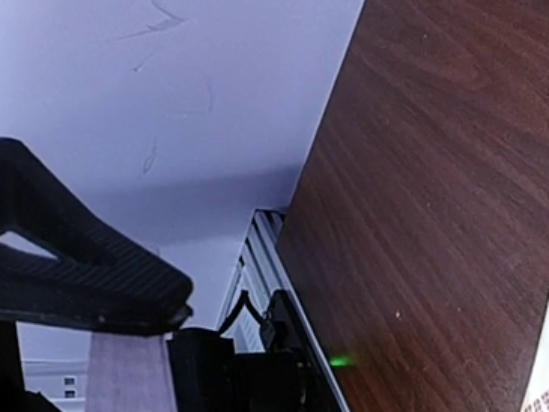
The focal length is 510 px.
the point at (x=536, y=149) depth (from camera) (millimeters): 253
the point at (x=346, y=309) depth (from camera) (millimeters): 416
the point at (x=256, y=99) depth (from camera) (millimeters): 522
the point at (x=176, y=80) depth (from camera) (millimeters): 487
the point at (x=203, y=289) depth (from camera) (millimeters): 671
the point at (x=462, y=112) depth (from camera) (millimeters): 310
